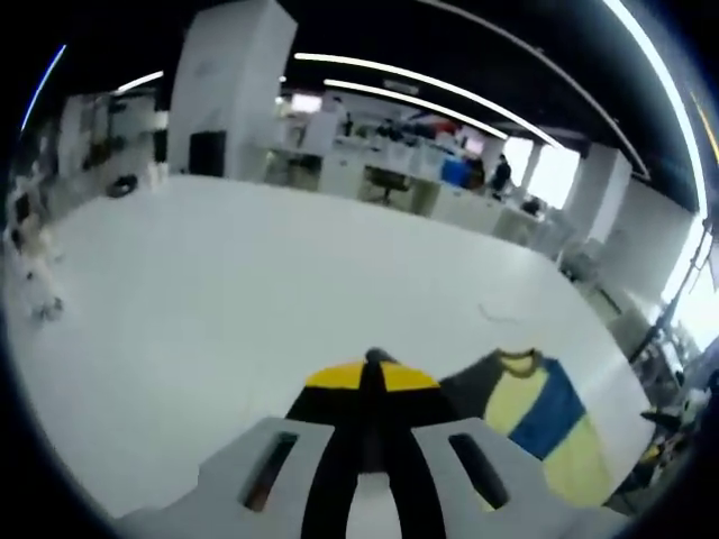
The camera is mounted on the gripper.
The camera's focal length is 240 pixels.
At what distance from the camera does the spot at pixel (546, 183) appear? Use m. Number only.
4.22

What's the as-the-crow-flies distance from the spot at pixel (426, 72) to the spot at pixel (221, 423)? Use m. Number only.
5.48

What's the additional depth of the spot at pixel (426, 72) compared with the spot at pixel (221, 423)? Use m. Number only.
3.40

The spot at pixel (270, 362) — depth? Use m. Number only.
0.31

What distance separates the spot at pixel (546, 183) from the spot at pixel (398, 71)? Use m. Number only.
4.14

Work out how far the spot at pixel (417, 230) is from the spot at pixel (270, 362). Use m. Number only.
0.71

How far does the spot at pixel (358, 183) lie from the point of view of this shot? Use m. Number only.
2.24

